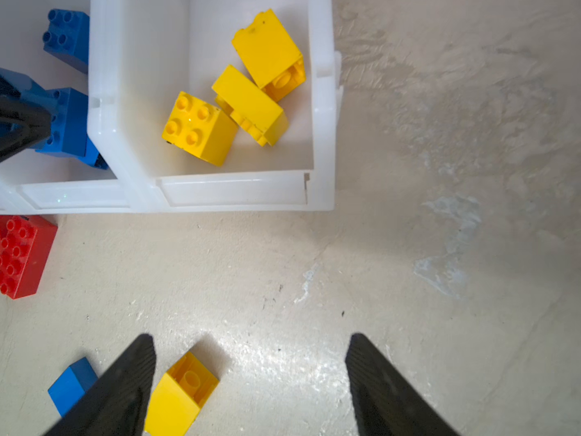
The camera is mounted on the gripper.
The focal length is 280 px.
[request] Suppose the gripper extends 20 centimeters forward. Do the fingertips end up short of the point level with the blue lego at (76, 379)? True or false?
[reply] false
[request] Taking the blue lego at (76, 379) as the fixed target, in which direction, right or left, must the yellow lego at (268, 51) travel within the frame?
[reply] left
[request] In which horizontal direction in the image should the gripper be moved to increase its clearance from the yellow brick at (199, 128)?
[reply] right
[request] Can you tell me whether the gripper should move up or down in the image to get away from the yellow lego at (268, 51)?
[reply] down
